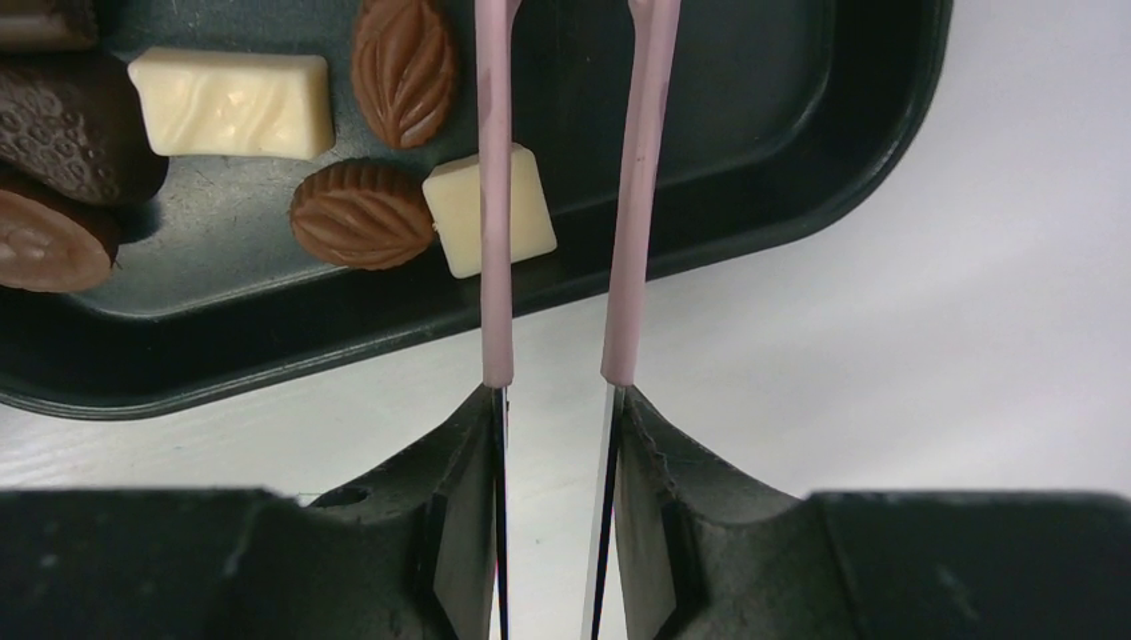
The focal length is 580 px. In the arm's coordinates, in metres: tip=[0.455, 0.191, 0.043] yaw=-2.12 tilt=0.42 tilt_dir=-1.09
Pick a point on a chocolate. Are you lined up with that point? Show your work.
Chocolate: pixel (359, 207)
Where the gripper would land: (533, 322)
Error right in the picture ≈ -0.043 m
Error up in the picture ≈ 0.045 m
Picture right, in the arm's axes = (cos(yaw), sin(yaw)) = (cos(-2.12), sin(-2.12)) = (-0.522, -0.853)
Picture up, in the arm's axes = (-sin(yaw), cos(yaw)) = (0.853, -0.522)
Move = error right × picture right + error up × picture up = -0.043 × (-0.522, -0.853) + 0.045 × (0.853, -0.522) = (0.061, 0.013) m
Goal = tip + move = (0.455, 0.191) + (0.061, 0.013) = (0.516, 0.204) m
Distance to move = √(0.061² + 0.013²) = 0.062 m
Lined up (within 0.02 m)? 0.062 ≥ 0.02, so no
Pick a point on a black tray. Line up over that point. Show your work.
Black tray: pixel (222, 316)
Where the gripper would land: (533, 322)
Error right in the picture ≈ -0.085 m
Error up in the picture ≈ 0.014 m
Picture right, in the arm's axes = (cos(yaw), sin(yaw)) = (cos(-2.12), sin(-2.12)) = (-0.522, -0.853)
Picture up, in the arm's axes = (-sin(yaw), cos(yaw)) = (0.853, -0.522)
Move = error right × picture right + error up × picture up = -0.085 × (-0.522, -0.853) + 0.014 × (0.853, -0.522) = (0.056, 0.065) m
Goal = tip + move = (0.455, 0.191) + (0.056, 0.065) = (0.511, 0.256) m
Distance to move = √(0.056² + 0.065²) = 0.086 m
Lined up before the move (within 0.02 m)? 0.086 ≥ 0.02, so no
